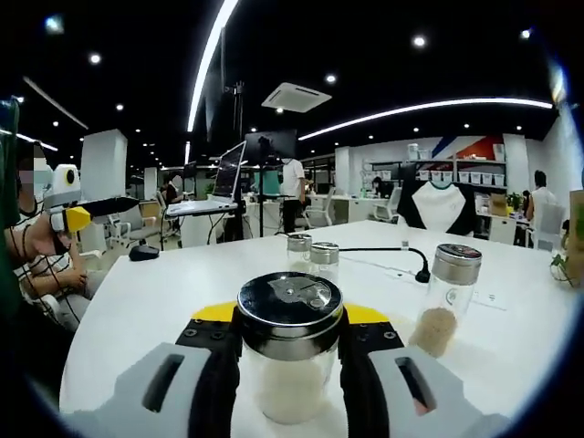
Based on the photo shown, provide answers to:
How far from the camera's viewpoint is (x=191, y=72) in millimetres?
1920

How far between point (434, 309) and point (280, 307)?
0.16 m

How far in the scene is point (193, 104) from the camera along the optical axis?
8.509 ft

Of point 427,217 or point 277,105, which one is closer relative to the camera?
point 427,217

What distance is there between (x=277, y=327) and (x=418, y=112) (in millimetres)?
4934

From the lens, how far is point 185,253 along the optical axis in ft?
1.62

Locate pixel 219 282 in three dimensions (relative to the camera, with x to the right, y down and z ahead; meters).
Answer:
(-0.138, 0.124, 0.341)

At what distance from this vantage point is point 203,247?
1.845 ft

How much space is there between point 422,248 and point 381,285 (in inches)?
12.55

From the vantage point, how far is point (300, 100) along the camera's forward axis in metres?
2.85

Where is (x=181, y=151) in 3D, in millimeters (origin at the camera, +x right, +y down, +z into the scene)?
(-3348, -2034, 4948)

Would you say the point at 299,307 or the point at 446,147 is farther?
the point at 446,147

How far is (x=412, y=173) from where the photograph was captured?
293.6 centimetres

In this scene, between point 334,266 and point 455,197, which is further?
point 455,197

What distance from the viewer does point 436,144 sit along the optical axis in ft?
12.10

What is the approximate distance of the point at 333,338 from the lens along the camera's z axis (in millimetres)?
77

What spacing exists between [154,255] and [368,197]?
3.93 m
